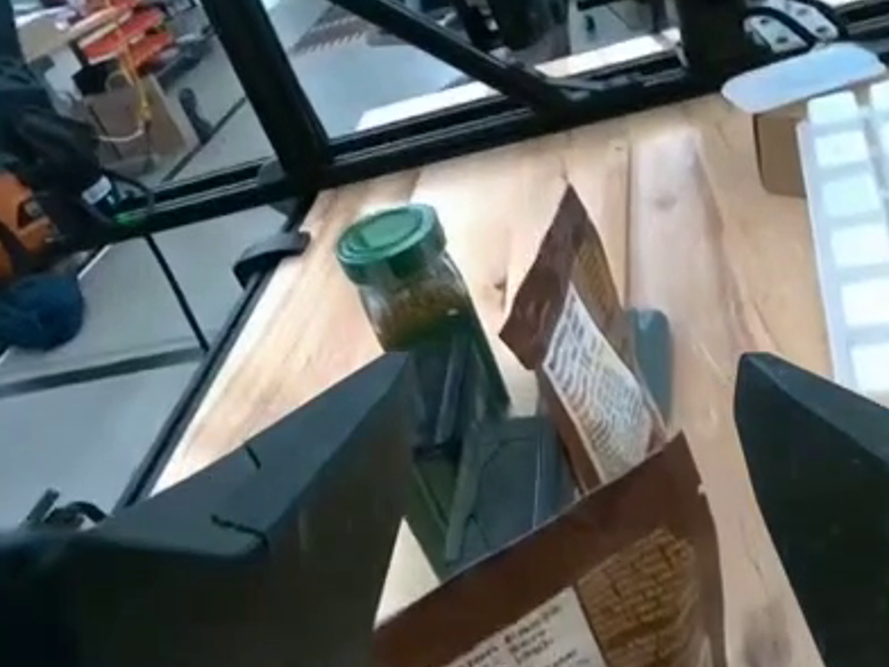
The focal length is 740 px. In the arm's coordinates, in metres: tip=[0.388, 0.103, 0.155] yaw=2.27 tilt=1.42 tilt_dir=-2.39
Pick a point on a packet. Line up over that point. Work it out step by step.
Packet: pixel (590, 602)
Spot straight below the gripper: below the picture
Gap right in the picture ≈ -0.014 m
Gap up in the picture ≈ 0.010 m
Picture right, in the arm's axes = (cos(yaw), sin(yaw)) = (cos(2.27), sin(2.27)) = (-0.644, 0.765)
Picture up, in the arm's axes = (-sin(yaw), cos(yaw)) = (-0.765, -0.644)
Move = gap right × picture right + gap up × picture up = -0.014 × (-0.644, 0.765) + 0.010 × (-0.765, -0.644) = (0.001, -0.017) m
Goal = tip + move = (0.388, 0.103) + (0.001, -0.017) = (0.389, 0.086) m
Distance to move = √(0.001² + (-0.017)²) = 0.017 m
Lined up already (within 0.02 m)? 0.017 < 0.02, so yes
